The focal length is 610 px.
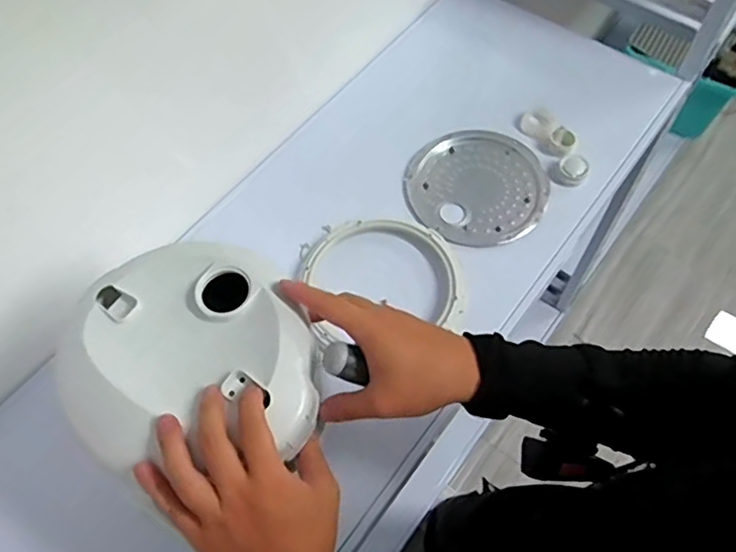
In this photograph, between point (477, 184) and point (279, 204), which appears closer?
point (477, 184)

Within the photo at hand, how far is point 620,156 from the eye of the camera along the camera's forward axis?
1.125 m

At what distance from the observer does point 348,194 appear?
1.237m

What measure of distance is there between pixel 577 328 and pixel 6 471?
1.812 meters

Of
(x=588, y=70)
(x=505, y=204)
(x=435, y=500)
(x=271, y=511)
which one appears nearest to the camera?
(x=271, y=511)

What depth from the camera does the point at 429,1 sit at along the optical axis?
103.0 cm

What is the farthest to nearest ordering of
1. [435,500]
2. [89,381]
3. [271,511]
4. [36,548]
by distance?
[435,500] > [36,548] > [89,381] > [271,511]

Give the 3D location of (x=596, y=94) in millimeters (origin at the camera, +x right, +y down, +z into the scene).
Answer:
(396, -314, 1041)

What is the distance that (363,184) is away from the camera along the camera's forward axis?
4.044ft

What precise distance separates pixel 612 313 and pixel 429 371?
194.7cm

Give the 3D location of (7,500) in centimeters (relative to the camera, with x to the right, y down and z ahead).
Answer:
(-36.2, 22.6, 61.7)

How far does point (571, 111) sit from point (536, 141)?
28.7 cm

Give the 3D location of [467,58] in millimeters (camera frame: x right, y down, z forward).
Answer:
(177, -385, 1069)

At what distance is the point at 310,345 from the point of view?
49.2 cm

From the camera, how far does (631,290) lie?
7.097 feet

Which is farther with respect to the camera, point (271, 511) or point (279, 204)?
point (279, 204)

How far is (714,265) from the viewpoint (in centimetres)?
207.3

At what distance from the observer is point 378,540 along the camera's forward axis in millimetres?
1422

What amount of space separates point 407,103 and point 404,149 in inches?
3.65

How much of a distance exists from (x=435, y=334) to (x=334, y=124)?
77.2cm

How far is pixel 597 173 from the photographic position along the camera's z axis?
1167 mm

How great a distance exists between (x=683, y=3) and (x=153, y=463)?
0.920 metres

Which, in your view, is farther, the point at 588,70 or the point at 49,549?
the point at 588,70
